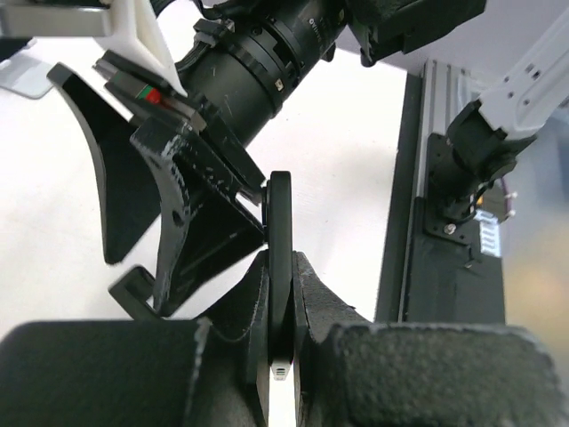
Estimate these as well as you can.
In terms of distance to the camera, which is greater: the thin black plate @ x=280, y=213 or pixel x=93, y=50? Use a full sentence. Of the thin black plate @ x=280, y=213 and pixel x=93, y=50, the one sitting further away is pixel x=93, y=50.
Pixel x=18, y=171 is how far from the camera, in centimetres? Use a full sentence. From the viewpoint of this photo, pixel x=18, y=171 is 43.1 centimetres away.
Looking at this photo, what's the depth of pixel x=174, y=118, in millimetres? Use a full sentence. In this image, the depth of pixel x=174, y=118 is roughly 138 millimetres.
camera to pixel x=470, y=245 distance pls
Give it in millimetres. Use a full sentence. Pixel x=470, y=245 lies at roughly 485 millimetres from the camera.
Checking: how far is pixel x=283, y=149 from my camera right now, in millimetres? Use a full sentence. Pixel x=283, y=149 sits 521 millimetres from the camera.
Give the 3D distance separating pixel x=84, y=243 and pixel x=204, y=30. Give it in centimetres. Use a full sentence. Between pixel x=84, y=243 and pixel x=204, y=30, the distance is 32.5 centimetres.
